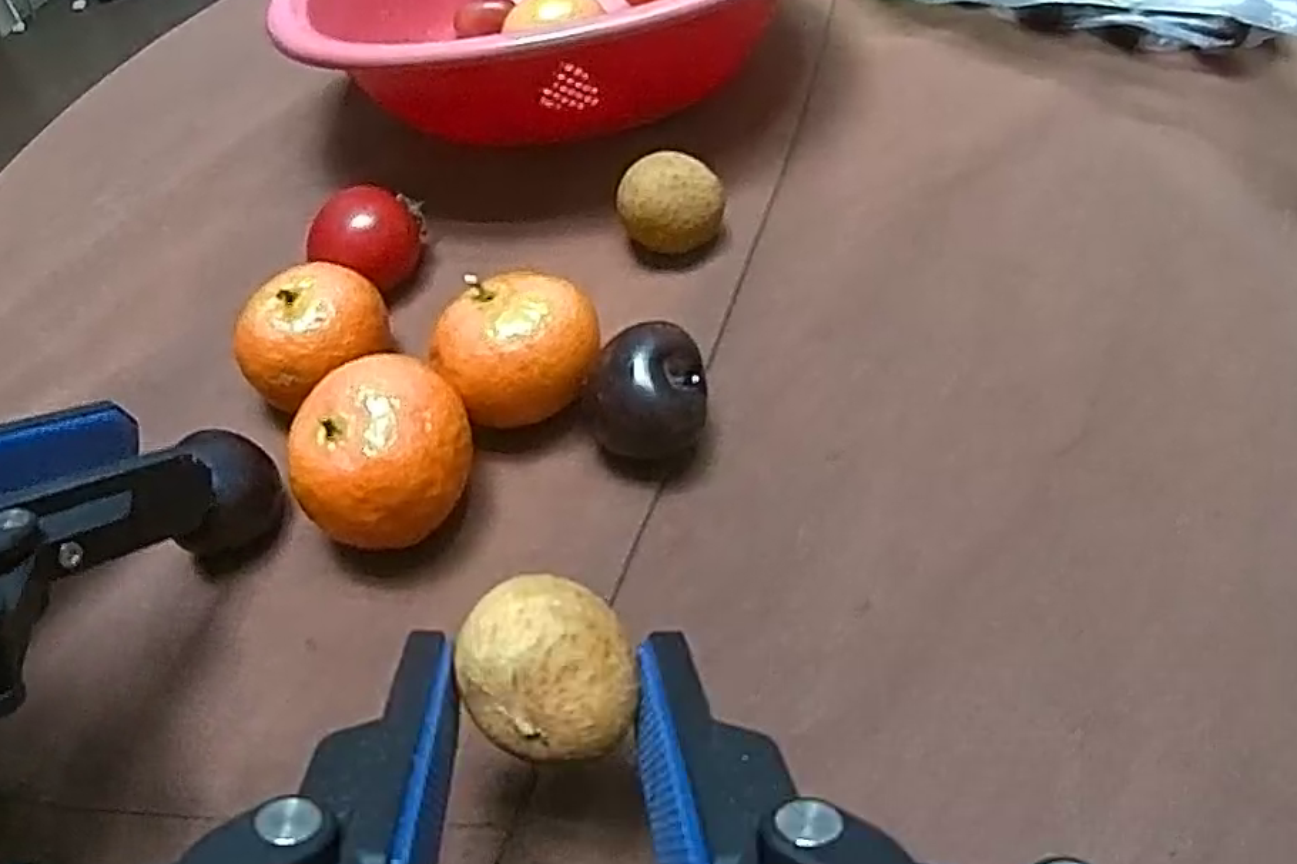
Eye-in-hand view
In the depth comparison of the red bowl and the tan fruit @ (x=542, y=655), the closer one is the tan fruit.
Width-wise, the orange @ (x=376, y=448) comes in at 3.9 centimetres.
The camera depth at the orange @ (x=376, y=448) is 16.7 centimetres.
